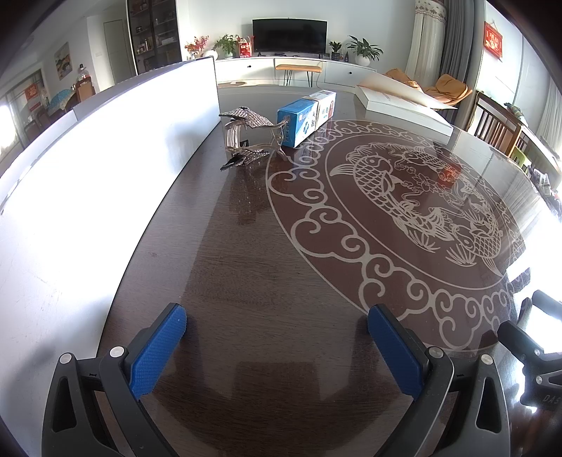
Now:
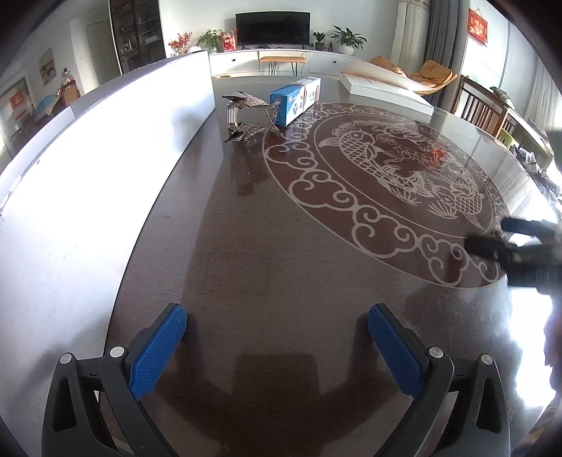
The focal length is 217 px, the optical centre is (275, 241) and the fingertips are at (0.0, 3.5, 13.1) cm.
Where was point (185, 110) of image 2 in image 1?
[184, 126]
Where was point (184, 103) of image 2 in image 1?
[184, 117]
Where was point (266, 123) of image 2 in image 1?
[272, 145]
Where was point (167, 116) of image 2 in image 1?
[163, 132]
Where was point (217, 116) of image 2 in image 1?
[222, 129]
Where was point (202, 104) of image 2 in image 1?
[204, 118]
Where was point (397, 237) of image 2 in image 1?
[409, 295]
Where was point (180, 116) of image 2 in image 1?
[177, 132]
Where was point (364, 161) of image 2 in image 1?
[380, 195]
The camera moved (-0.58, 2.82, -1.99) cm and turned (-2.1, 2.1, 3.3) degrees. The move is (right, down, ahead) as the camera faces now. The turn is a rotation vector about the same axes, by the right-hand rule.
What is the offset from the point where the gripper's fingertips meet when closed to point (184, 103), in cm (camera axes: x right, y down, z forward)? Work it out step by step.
In image 1: (184, 117)
Lens distortion: too large to triangulate
Estimated depth ≈ 18.5 cm
Right of the camera ≈ -9.9 cm
Down from the camera ≈ -15.1 cm
From the fingertips = (right, down, depth) − fingertips = (-9.9, -15.1, 18.5) − (0.0, 3.5, 13.1) = (-9.9, -18.6, 5.4) cm
Would closing now pinch that exact spot? no
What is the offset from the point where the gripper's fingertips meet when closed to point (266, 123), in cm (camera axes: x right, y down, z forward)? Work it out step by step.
In image 1: (272, 145)
Lens distortion: too large to triangulate
Estimated depth ≈ 19.9 cm
Right of the camera ≈ -0.9 cm
Down from the camera ≈ -12.2 cm
From the fingertips = (right, down, depth) − fingertips = (-0.9, -12.2, 19.9) − (0.0, 3.5, 13.1) = (-0.9, -15.7, 6.8) cm
Would closing now pinch that exact spot? no
